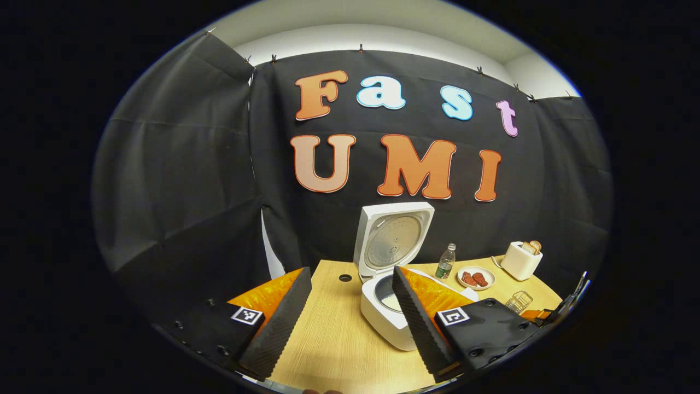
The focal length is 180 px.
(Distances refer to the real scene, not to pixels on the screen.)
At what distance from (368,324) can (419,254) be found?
51.6 cm

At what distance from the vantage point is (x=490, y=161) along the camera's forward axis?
68.5cm

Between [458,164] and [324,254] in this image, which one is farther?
[324,254]

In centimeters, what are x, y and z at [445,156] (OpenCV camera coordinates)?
(45.0, -22.9, 71.3)

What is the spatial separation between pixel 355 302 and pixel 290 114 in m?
1.015

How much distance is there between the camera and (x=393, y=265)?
513 millimetres

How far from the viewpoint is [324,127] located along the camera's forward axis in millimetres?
760

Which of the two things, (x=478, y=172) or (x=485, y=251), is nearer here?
(x=478, y=172)

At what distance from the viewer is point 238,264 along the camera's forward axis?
64.0cm

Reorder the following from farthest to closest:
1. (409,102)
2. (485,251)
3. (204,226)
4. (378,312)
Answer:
(485,251) > (409,102) > (204,226) > (378,312)

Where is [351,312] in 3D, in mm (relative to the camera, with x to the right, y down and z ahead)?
(6, 438, 482)

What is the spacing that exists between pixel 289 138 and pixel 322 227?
56.1cm

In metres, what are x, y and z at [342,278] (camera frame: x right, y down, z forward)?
(-0.034, 0.399, 0.711)

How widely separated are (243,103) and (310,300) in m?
1.130

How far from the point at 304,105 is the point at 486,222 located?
1.202 m

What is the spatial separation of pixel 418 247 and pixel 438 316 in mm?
499

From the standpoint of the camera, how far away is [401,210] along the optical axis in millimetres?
412

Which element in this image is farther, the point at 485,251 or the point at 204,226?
the point at 485,251

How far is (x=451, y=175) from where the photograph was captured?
73.2cm

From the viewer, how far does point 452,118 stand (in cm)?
67.2

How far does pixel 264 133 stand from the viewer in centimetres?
80.8

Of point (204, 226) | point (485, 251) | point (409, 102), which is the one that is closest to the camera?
point (204, 226)

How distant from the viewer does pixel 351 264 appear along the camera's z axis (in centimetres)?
84.2
